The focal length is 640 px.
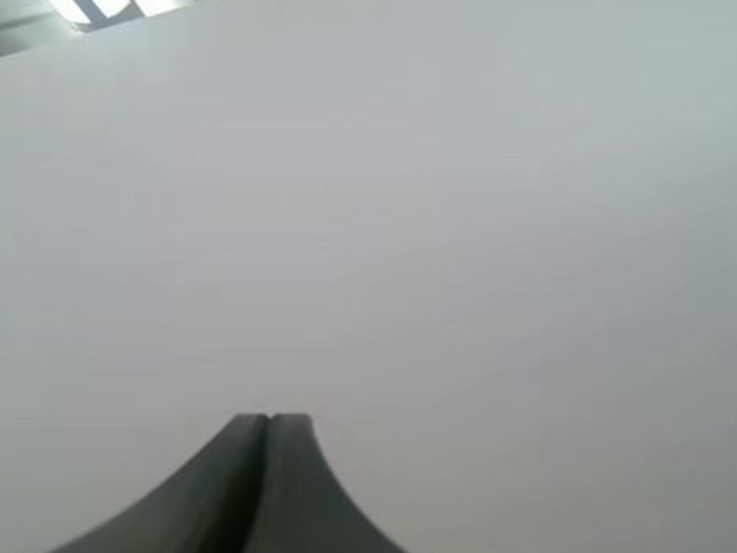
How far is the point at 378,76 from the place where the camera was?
511mm

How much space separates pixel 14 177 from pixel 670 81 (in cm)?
53.7

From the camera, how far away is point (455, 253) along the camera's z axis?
19.46 inches

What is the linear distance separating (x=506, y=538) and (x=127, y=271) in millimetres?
361

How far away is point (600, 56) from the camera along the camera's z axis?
1.627 feet

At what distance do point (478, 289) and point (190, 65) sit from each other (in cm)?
29.6

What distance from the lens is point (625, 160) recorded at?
48.9 cm

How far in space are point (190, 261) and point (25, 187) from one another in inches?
6.49

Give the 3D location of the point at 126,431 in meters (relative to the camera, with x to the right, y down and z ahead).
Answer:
(-0.196, 0.126, 0.508)

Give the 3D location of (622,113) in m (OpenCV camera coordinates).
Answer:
(0.191, -0.123, 0.491)

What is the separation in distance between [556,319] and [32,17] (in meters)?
2.960

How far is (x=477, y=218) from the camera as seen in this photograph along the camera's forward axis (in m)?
0.495

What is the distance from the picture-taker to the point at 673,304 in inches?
18.79

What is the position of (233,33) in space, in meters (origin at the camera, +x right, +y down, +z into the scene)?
(-0.111, -0.199, 0.522)

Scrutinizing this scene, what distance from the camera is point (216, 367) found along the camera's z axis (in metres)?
0.505

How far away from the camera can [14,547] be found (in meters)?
0.510

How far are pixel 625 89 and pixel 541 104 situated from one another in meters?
0.062

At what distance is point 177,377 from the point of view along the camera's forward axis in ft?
1.666
